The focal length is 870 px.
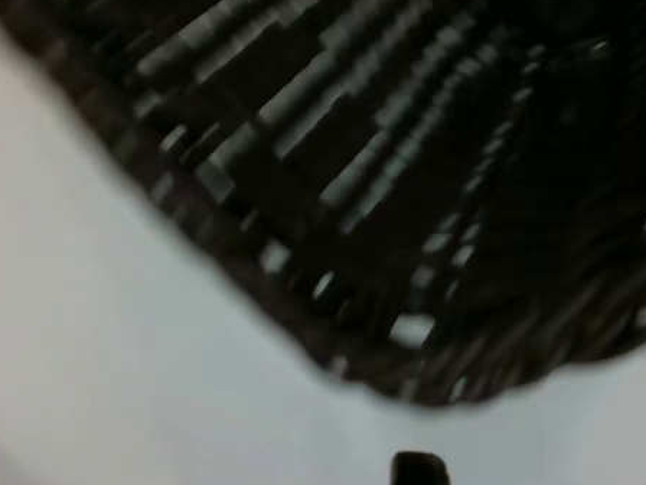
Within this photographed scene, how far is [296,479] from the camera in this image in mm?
416

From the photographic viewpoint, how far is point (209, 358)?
394 millimetres

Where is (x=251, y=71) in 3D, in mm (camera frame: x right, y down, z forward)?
(-17, -42, 217)

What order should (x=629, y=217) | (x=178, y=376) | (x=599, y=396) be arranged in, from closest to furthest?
(x=629, y=217)
(x=599, y=396)
(x=178, y=376)

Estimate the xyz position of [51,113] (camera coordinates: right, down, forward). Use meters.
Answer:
(-0.104, -0.049, 0.341)

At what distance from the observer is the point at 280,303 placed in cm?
19.8

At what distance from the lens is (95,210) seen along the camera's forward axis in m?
0.36

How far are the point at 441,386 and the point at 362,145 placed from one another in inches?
2.73

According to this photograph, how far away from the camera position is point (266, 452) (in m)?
0.42

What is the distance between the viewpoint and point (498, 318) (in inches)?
6.79

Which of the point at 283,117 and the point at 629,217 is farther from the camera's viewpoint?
the point at 283,117

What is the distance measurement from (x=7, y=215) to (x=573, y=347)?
0.977 feet

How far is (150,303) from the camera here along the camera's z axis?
388 millimetres

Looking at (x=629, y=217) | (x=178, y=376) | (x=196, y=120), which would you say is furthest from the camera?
(x=178, y=376)

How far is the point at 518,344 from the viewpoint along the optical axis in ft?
0.56

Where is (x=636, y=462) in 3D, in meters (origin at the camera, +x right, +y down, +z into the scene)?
(0.112, 0.078, 0.310)

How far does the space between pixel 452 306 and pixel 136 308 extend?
23.4cm

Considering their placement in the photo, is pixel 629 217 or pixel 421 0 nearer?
pixel 629 217

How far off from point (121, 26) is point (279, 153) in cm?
4.6

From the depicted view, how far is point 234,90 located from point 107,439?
31.5 cm

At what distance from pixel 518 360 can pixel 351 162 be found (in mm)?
73

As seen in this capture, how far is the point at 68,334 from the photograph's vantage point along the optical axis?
430mm

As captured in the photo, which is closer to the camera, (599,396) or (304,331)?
(304,331)
